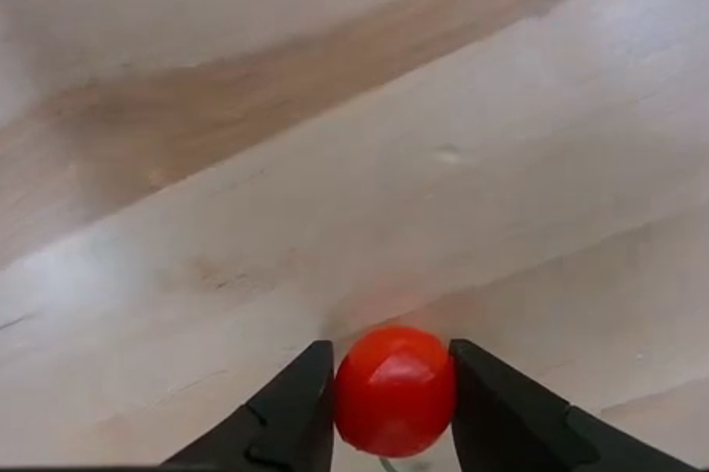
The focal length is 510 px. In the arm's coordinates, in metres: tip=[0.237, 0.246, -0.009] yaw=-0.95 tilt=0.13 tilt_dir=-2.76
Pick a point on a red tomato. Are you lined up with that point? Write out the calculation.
Red tomato: at (394, 392)
Going straight down, the gripper lands at: (399, 367)
Offset right in the picture: about -0.002 m
Offset up in the picture: about 0.005 m (as if seen from straight overhead; perspective puts the point's pixel below the landing spot)
Picture right, in the arm's axes = (cos(yaw), sin(yaw)) = (cos(-0.95), sin(-0.95)) = (0.582, -0.813)
Picture up, in the arm's axes = (-sin(yaw), cos(yaw)) = (0.813, 0.582)
Move = offset right * picture right + offset up * picture up = -0.002 * (0.582, -0.813) + 0.005 * (0.813, 0.582) = (0.003, 0.005) m
Target = tip + move = (0.237, 0.246) + (0.003, 0.005) = (0.240, 0.251) m
Distance to move = sqrt(0.003^2 + 0.005^2) = 0.006 m
Lined up (within 0.02 m)? 0.006 < 0.02, so yes
